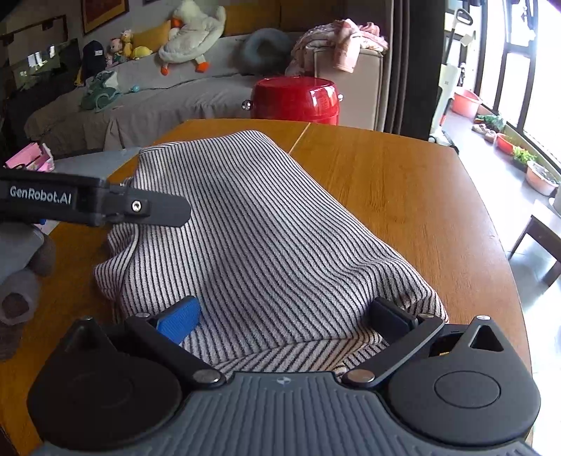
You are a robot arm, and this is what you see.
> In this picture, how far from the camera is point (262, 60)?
About 1.222 metres
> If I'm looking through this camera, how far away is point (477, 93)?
About 2.574 metres
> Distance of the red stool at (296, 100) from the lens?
About 0.595 metres
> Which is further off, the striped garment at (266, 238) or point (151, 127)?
Point (151, 127)
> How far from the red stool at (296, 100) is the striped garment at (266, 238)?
About 0.549 metres
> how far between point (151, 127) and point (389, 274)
About 1.315 metres
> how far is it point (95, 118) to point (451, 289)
About 1.787 metres
